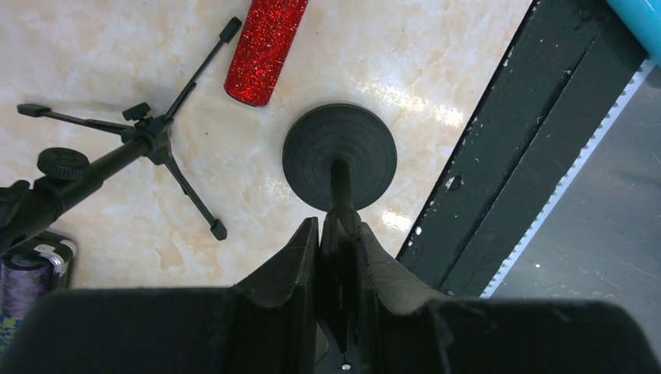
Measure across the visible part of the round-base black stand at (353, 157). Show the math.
True size ≈ 10.8 cm
Endpoints: (282, 157), (396, 157)
Apparent size = 396 - 282 = 114 px
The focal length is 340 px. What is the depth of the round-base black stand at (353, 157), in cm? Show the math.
Distance = focal length * true size / apparent size = 340 * 10.8 / 114 = 32.2 cm
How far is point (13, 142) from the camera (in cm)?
32.0
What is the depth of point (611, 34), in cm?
28.8
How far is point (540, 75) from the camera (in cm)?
30.4
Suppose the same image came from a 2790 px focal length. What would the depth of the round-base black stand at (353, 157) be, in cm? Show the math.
Distance = focal length * true size / apparent size = 2790 * 10.8 / 114 = 264.3 cm
